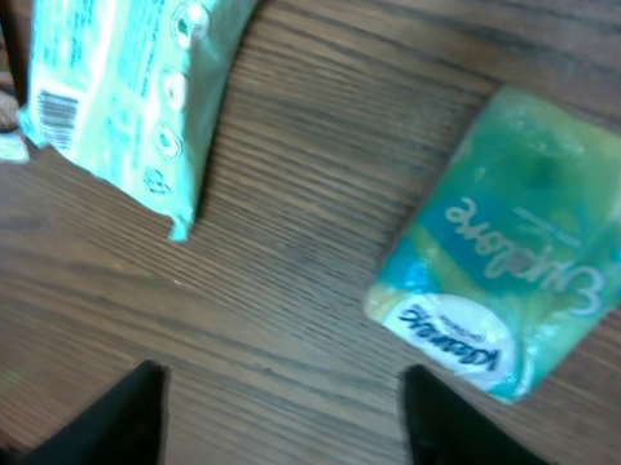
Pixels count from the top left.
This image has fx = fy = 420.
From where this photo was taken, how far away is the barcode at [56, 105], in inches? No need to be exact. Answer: I'd say 6 inches.
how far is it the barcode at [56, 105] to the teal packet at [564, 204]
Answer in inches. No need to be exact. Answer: 6 inches
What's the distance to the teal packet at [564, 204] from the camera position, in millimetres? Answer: 93 millimetres, roughly.
